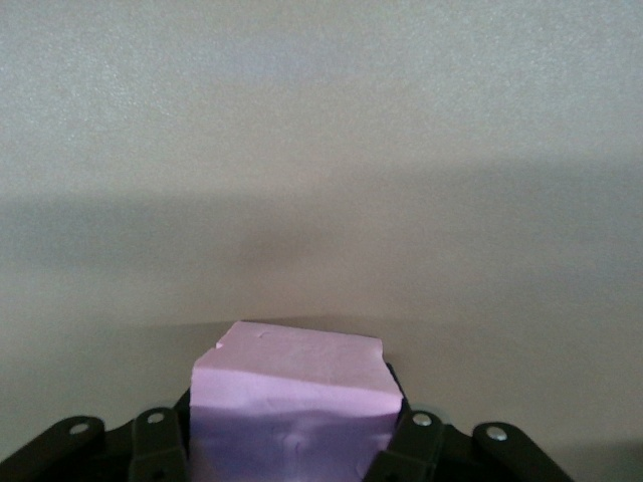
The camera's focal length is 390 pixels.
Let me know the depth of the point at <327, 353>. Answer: Maybe 14.1 centimeters.
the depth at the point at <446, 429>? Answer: Around 11.1 centimeters.
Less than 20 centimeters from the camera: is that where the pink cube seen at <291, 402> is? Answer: yes
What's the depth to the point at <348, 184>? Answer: 15.2 centimeters from the camera.
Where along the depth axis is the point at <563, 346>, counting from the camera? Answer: Maybe 16.9 centimeters.
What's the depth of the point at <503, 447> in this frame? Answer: The camera is 9.9 centimeters from the point at <503, 447>.
